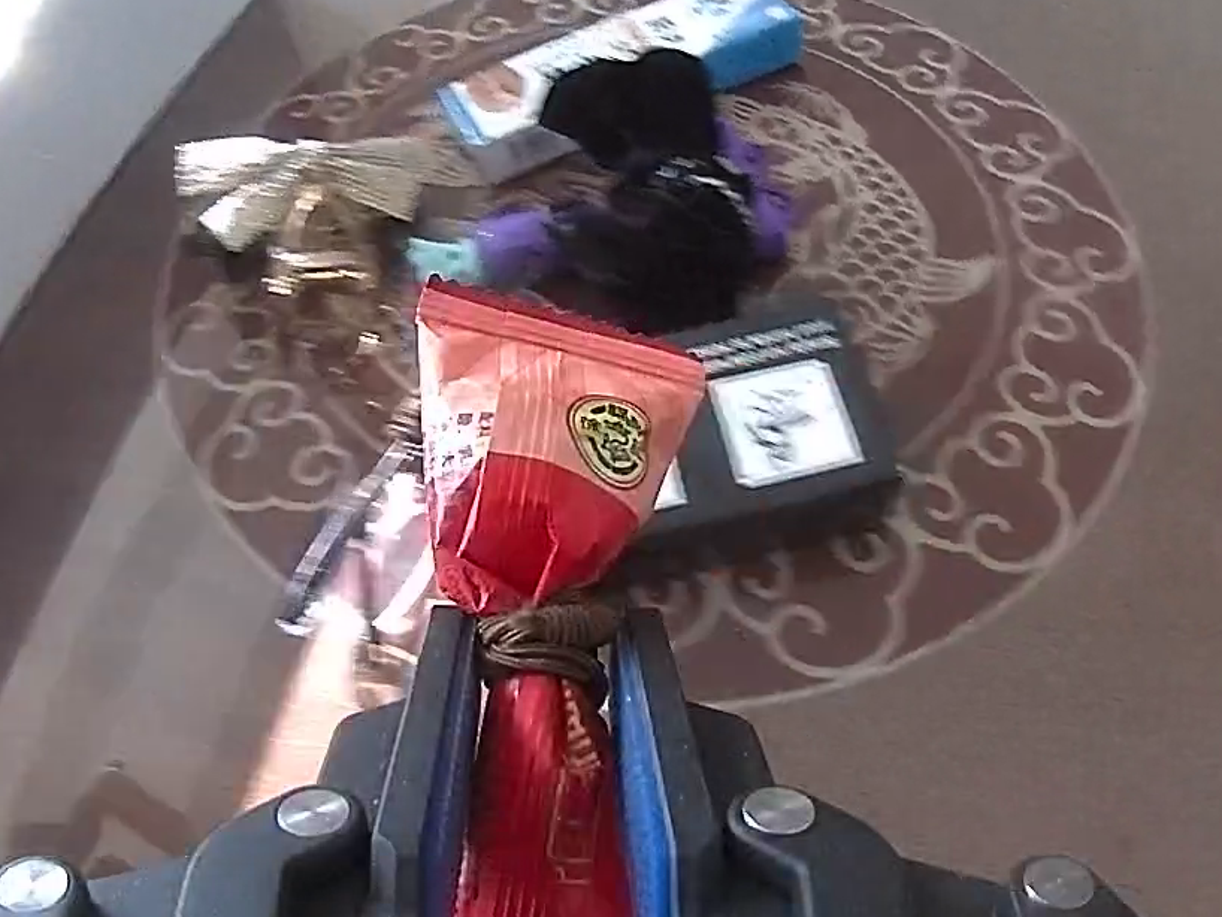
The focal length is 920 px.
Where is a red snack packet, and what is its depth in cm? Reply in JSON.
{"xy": [541, 478], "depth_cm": 12.6}
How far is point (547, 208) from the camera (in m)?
0.332
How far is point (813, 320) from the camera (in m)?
0.248
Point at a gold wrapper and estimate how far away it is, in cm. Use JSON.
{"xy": [295, 197], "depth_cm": 29.3}
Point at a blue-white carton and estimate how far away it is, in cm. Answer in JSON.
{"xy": [725, 27], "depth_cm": 33.8}
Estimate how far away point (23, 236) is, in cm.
34.7
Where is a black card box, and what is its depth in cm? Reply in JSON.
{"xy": [783, 420], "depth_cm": 23.4}
